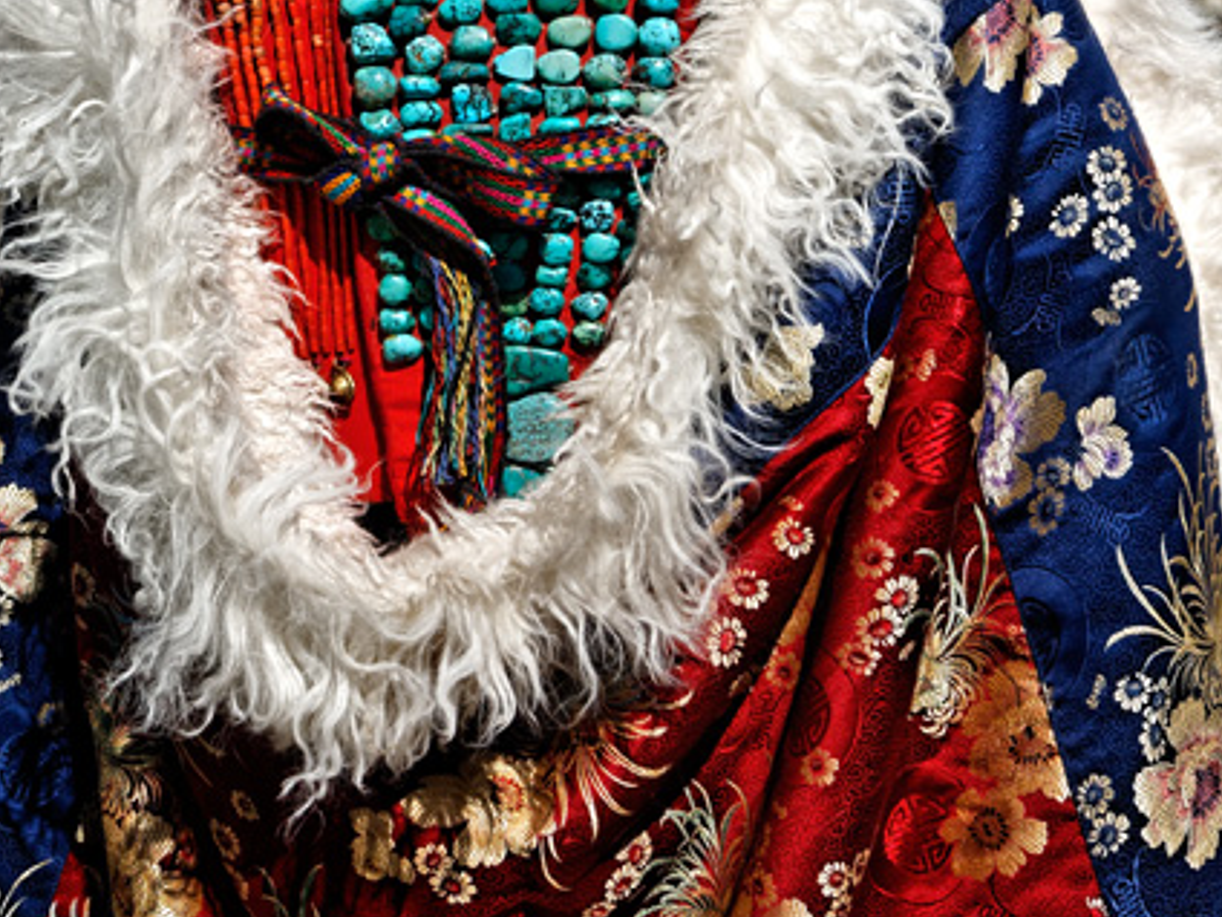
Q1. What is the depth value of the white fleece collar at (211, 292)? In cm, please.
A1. Approximately 96.6 centimetres

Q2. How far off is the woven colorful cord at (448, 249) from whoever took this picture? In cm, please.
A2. Approximately 98.6 centimetres

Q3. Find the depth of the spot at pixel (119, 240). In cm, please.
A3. Approximately 95.1 centimetres

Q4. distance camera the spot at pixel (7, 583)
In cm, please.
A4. Approximately 102.4 centimetres

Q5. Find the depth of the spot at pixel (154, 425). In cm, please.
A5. Approximately 94.2 centimetres

